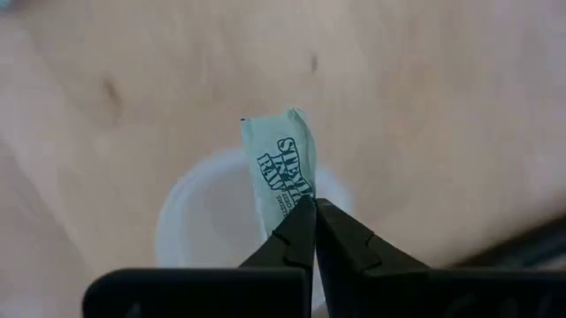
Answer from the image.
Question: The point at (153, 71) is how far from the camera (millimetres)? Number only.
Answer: 176

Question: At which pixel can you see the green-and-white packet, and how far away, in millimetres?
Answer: (283, 170), 118 mm

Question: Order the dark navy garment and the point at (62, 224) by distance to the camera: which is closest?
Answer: Dark navy garment not visible

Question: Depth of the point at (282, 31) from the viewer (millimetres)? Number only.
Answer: 180

